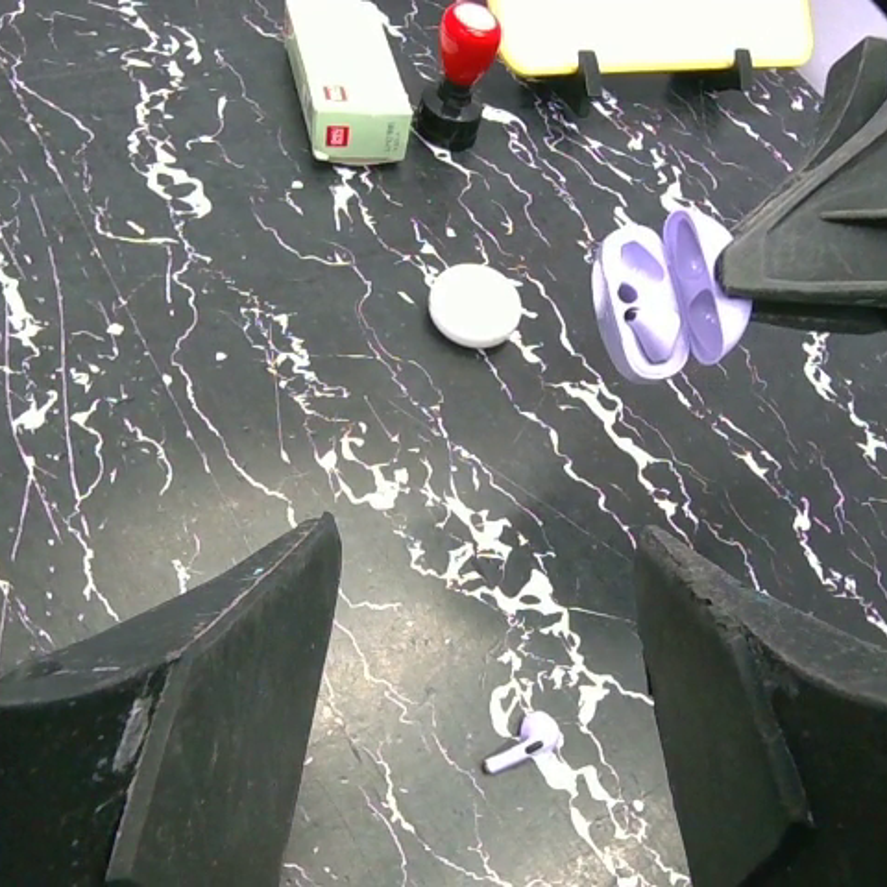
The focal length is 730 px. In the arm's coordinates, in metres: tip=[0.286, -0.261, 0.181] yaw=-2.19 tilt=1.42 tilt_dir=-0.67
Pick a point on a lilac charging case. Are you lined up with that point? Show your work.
Lilac charging case: at (662, 305)
Spot straight below the gripper: (368, 704)
Gap right in the image: about 0.060 m
Gap up in the image: about 0.090 m
Image right, in the arm's axes = (cos(yaw), sin(yaw)) = (cos(-2.19), sin(-2.19)) = (-0.580, -0.814)
Image up, in the arm's axes = (-sin(yaw), cos(yaw)) = (0.814, -0.580)
Move = gap right * image right + gap up * image up = 0.060 * (-0.580, -0.814) + 0.090 * (0.814, -0.580) = (0.038, -0.101) m
Goal = tip + move = (0.286, -0.261) + (0.038, -0.101) = (0.324, -0.362) m
Distance to move = sqrt(0.038^2 + (-0.101)^2) = 0.108 m
Lined up (within 0.02 m)? 0.108 >= 0.02, so no
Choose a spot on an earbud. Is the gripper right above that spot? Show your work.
Earbud: at (538, 738)
Spot straight below the gripper: (368, 704)
Gap right in the image: about 0.067 m
Gap up in the image: about -0.011 m
Image right, in the arm's axes = (cos(yaw), sin(yaw)) = (cos(-2.19), sin(-2.19)) = (-0.580, -0.814)
Image up, in the arm's axes = (-sin(yaw), cos(yaw)) = (0.814, -0.580)
Move = gap right * image right + gap up * image up = 0.067 * (-0.580, -0.814) + (-0.011) * (0.814, -0.580) = (-0.048, -0.048) m
Goal = tip + move = (0.286, -0.261) + (-0.048, -0.048) = (0.238, -0.309) m
Distance to move = sqrt((-0.048)^2 + (-0.048)^2) = 0.068 m
Lined up (within 0.02 m)? 0.068 >= 0.02, so no
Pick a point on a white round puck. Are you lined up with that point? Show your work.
White round puck: at (473, 296)
Spot straight below the gripper: (368, 704)
Gap right in the image: about 0.033 m
Gap up in the image: about 0.204 m
Image right, in the arm's axes = (cos(yaw), sin(yaw)) = (cos(-2.19), sin(-2.19)) = (-0.580, -0.814)
Image up, in the arm's axes = (-sin(yaw), cos(yaw)) = (0.814, -0.580)
Move = gap right * image right + gap up * image up = 0.033 * (-0.580, -0.814) + 0.204 * (0.814, -0.580) = (0.147, -0.145) m
Goal = tip + move = (0.286, -0.261) + (0.147, -0.145) = (0.433, -0.406) m
Distance to move = sqrt(0.147^2 + (-0.145)^2) = 0.206 m
Lined up (within 0.02 m)? 0.206 >= 0.02, so no
